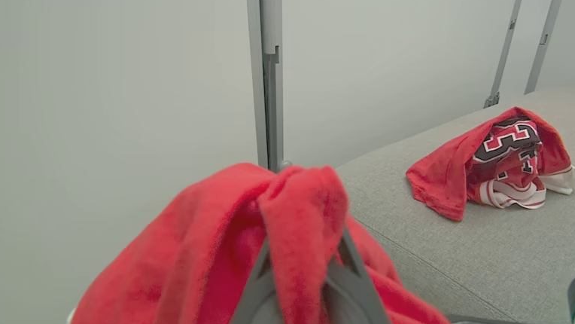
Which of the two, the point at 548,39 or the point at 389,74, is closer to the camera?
the point at 389,74

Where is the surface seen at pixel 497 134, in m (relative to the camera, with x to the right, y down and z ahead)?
(0.257, -0.034, 0.433)

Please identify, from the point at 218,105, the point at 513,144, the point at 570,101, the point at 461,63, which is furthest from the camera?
the point at 461,63

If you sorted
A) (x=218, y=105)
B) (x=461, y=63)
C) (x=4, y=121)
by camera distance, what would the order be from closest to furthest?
(x=4, y=121), (x=218, y=105), (x=461, y=63)

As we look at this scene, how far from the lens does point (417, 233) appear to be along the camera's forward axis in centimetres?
44.7

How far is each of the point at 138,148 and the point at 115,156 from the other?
0.123ft

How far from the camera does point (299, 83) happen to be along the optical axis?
2.691 feet

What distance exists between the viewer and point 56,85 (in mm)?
542

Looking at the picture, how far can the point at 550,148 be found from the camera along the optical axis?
0.430 m

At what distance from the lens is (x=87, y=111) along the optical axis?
1.893 ft

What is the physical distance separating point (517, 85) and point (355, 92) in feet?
2.968

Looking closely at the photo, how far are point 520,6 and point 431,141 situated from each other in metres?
1.010

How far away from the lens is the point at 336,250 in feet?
0.282

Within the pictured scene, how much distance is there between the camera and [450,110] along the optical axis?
1.289 metres

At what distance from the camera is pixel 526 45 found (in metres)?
1.346

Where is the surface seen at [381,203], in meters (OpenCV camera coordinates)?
(0.134, 0.058, 0.509)

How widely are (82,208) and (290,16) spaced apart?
1.670ft

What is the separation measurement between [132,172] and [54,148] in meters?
0.120

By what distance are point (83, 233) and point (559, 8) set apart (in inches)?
61.42

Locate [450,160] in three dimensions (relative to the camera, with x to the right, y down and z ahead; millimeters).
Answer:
(210, -3, 460)

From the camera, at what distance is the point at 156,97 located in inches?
25.04

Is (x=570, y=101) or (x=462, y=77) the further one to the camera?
(x=462, y=77)

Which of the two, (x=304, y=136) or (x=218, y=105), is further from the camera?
(x=304, y=136)
